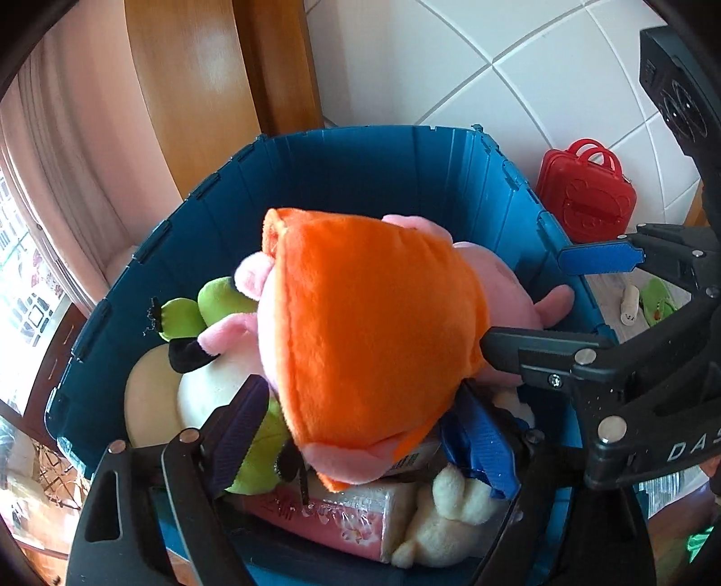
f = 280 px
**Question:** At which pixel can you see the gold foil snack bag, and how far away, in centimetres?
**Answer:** No gold foil snack bag in view, so I can't say.

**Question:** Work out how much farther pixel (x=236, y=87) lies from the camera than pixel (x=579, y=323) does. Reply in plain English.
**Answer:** About 26.2 cm.

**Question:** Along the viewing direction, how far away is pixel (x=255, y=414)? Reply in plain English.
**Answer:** Looks like 9.9 cm.

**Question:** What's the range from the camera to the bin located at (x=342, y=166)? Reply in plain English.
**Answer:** Its depth is about 46.4 cm.

